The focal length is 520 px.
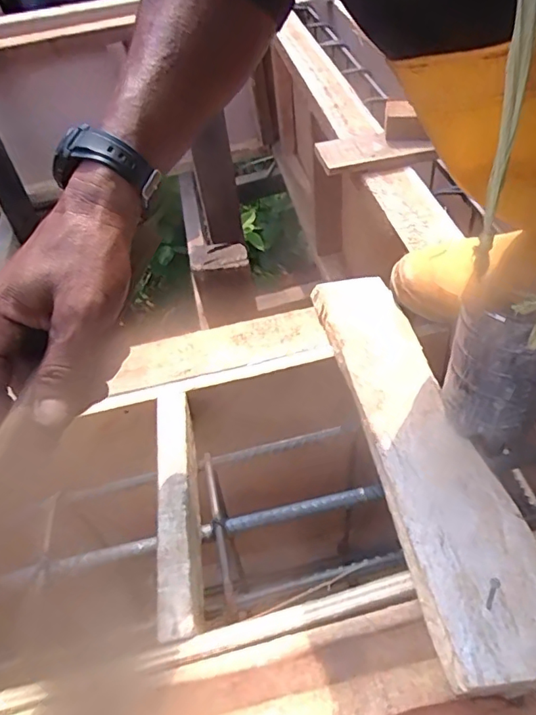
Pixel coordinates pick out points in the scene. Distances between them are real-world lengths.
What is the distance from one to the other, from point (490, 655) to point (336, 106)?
746 millimetres

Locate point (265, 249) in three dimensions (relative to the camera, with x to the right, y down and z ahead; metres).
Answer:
(-0.011, -0.558, 2.678)

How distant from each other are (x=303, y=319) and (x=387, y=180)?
26.0 centimetres

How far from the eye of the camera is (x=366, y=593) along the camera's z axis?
1.158 feet

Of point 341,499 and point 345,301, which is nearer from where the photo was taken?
point 341,499

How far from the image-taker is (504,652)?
0.30 meters

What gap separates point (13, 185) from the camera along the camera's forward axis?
1.39 meters

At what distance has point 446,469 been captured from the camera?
380 mm

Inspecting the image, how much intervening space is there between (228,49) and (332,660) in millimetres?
394

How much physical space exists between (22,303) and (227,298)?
33.3 cm

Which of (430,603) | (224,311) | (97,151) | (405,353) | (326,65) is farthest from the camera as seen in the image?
(326,65)

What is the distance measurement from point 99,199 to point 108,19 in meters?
1.61

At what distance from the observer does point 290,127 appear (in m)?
1.36

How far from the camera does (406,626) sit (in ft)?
1.10

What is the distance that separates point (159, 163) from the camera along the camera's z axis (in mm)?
314

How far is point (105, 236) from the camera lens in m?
0.28

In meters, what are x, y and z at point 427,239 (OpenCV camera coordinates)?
(0.179, -0.132, 0.576)

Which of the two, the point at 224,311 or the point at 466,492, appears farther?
the point at 224,311

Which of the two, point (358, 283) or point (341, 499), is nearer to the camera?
point (341, 499)

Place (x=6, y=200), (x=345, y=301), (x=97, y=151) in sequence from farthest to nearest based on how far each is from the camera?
1. (x=6, y=200)
2. (x=345, y=301)
3. (x=97, y=151)

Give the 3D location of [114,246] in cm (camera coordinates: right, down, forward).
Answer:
(-8.4, -6.1, 28.6)

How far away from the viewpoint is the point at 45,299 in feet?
0.90

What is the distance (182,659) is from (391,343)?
284 mm
